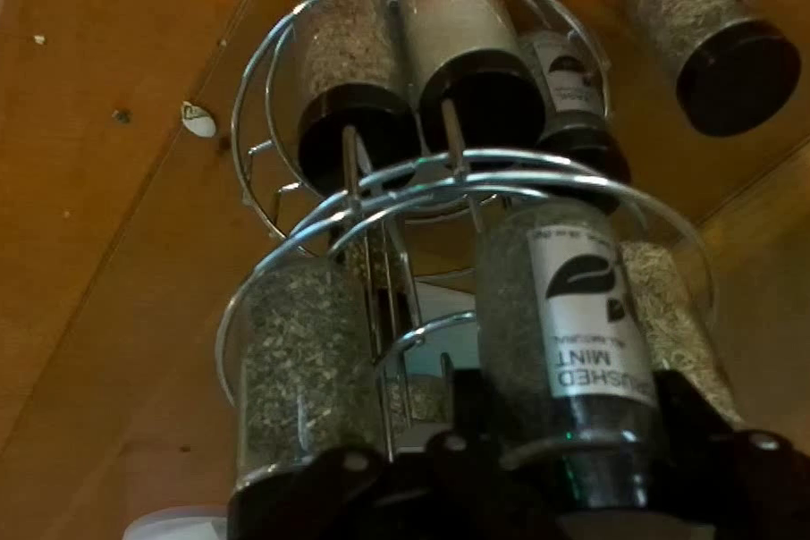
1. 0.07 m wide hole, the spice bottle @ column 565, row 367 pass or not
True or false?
true
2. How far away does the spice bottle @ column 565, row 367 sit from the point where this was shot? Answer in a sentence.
Along the camera's viewing axis, the spice bottle @ column 565, row 367 is 0.147 m out.
